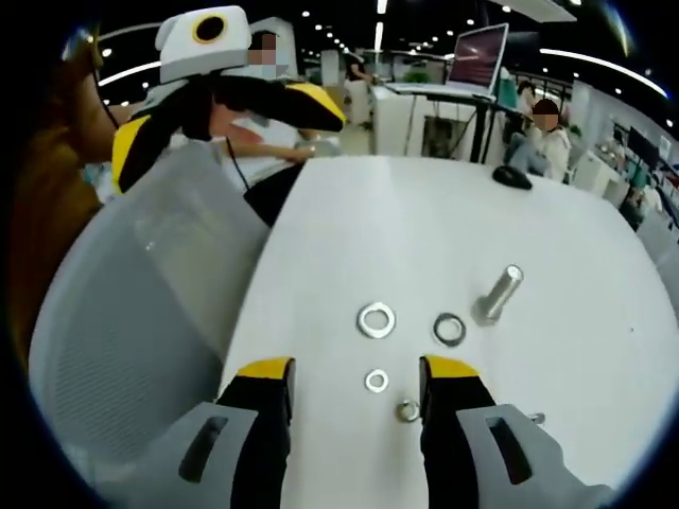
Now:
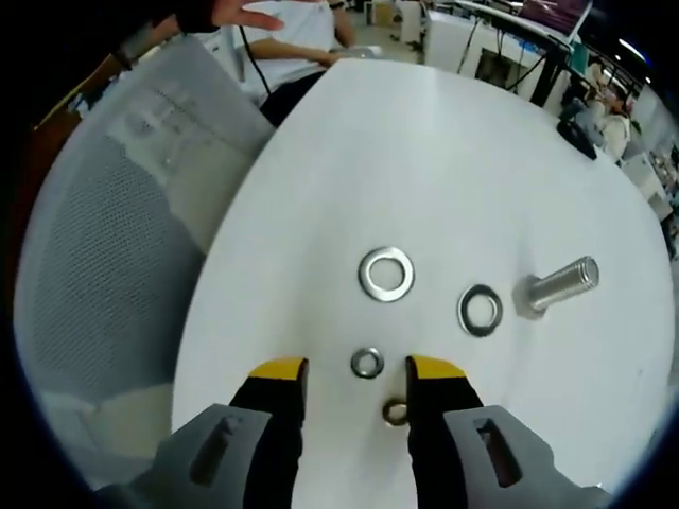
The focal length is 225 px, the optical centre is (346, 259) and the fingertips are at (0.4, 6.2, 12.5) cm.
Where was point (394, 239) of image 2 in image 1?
[376, 296]
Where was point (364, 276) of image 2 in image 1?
[361, 324]
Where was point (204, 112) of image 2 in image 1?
[204, 210]
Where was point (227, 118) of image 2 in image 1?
[224, 215]
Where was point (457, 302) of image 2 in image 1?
[430, 328]
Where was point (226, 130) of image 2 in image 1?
[224, 227]
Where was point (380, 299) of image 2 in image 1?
[375, 337]
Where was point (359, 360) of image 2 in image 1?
[369, 380]
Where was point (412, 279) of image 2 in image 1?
[394, 320]
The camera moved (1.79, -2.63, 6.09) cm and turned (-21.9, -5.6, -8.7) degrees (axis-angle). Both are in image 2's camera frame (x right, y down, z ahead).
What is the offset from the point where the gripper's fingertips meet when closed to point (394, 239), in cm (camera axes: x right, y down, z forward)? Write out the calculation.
In image 1: (376, 296)
Lens distortion: too large to triangulate
Estimated depth ≈ 14.9 cm
Right of the camera = (x − centre x) × depth ÷ focal length = (394 − 346) × 14.9 ÷ 225 = 3.2 cm
Down from the camera = (y − centre y) × depth ÷ focal length = (239 − 259) × 14.9 ÷ 225 = -1.3 cm
Offset = (right, down, depth) − fingertips = (3.2, -1.3, 14.9) − (0.4, 6.2, 12.5) = (2.8, -7.5, 2.4) cm
Between the fingers? no
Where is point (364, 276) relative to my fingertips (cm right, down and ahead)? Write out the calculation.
In image 1: (361, 324)
Lens distortion: small
Without the rotation = (361, 324) rotated by (21.9, 5.6, 8.7) degrees = (379, 240)
Shift in y = 240 − 276 = -36 px
Pixels from centre = 240 − 259 = -19 px
Depth = (focal length × move down − pixels from centre × move ahead) ÷ shift = (225 × (-2.63) − (-19) × 6.09) ÷ (-36) = (-591.75 − (-115.71)) ÷ (-36) = -476.04 ÷ (-36) = 13.2 cm
Right of the camera = (x − centre x) × depth ÷ focal length = (364 − 346) × 13.2 ÷ 225 = 1.1 cm
Down from the camera = (y − centre y) × depth ÷ focal length = (276 − 259) × 13.2 ÷ 225 = 1.0 cm
Offset = (right, down, depth) − fingertips = (1.1, 1.0, 13.2) − (0.4, 6.2, 12.5) = (0.7, -5.2, 0.7) cm
Between the fingers? no
